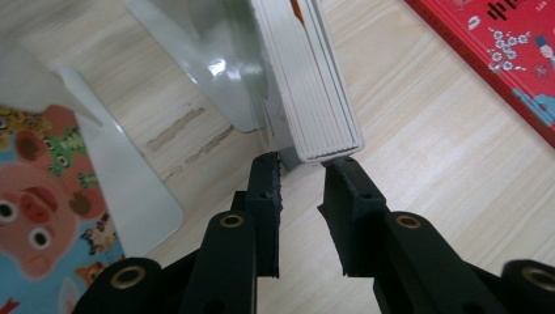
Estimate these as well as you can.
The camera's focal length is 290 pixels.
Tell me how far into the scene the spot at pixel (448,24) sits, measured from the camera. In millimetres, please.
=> ~211 millimetres.
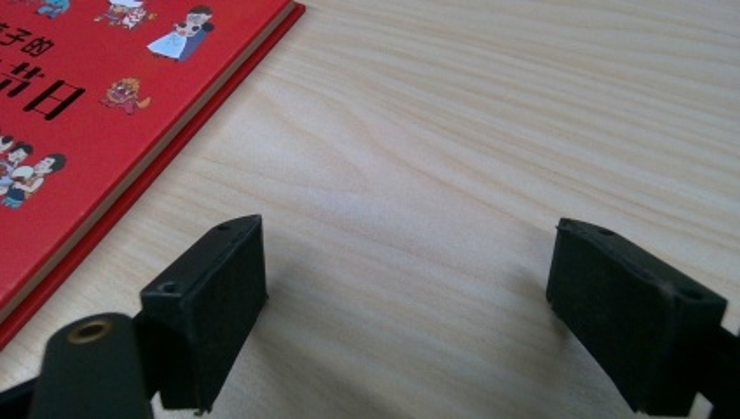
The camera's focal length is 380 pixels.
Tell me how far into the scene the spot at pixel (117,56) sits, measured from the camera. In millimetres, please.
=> ~133 millimetres.
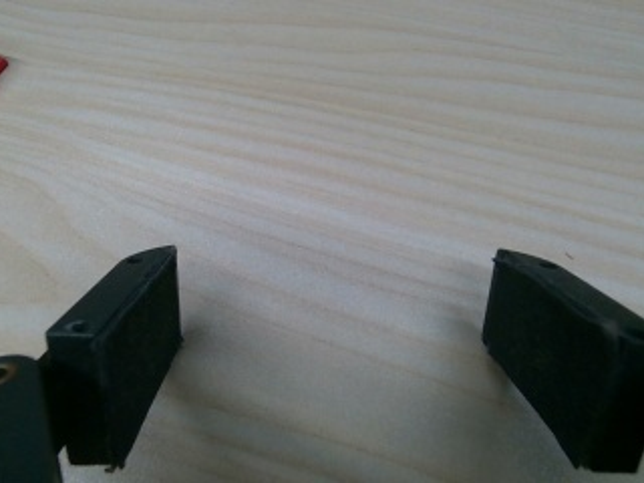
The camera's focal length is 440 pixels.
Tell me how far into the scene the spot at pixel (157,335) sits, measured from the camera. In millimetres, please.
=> ~76 millimetres.
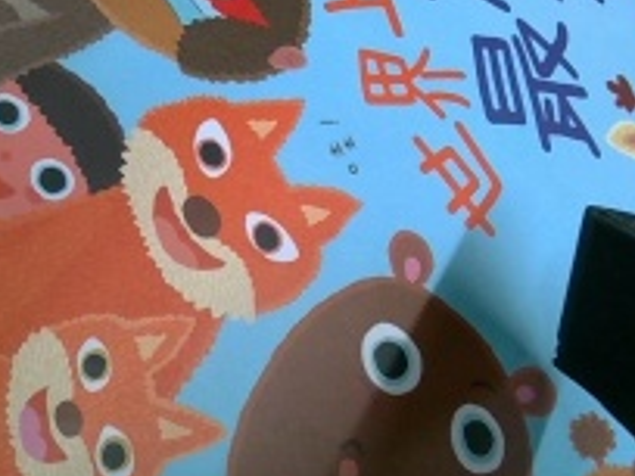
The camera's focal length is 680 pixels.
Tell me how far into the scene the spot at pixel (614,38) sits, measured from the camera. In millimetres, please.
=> ~146 millimetres.
